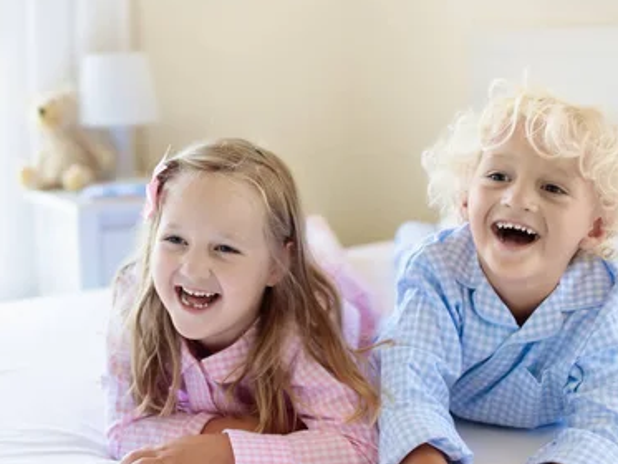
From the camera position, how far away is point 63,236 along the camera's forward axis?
3.23m

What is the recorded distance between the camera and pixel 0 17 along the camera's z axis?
130 inches

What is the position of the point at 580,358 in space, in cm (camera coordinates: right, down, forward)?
(37, 17, 159)

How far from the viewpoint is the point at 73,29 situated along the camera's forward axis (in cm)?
342

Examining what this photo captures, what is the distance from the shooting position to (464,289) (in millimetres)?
1661

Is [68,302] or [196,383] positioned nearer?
[196,383]

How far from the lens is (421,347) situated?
1.59m

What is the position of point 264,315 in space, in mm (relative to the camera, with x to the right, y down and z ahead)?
(-63, 117, 1628)

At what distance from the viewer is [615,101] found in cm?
287

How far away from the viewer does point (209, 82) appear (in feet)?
12.0

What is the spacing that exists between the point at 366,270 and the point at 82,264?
95 cm

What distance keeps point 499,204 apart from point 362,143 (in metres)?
2.25

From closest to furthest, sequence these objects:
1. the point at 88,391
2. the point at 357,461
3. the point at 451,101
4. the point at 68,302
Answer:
the point at 357,461
the point at 88,391
the point at 68,302
the point at 451,101

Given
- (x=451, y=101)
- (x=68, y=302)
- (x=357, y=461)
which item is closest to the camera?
(x=357, y=461)

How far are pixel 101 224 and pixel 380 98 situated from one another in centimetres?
106

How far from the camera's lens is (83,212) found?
3080mm

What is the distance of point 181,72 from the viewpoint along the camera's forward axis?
362 centimetres

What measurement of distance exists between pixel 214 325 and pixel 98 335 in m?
0.59

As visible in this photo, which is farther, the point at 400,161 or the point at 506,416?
the point at 400,161

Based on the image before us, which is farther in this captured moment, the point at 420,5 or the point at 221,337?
the point at 420,5

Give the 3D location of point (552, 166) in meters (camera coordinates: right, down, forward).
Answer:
(0.33, -0.09, 1.57)

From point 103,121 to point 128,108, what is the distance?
3.1 inches

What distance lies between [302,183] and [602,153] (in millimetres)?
2327
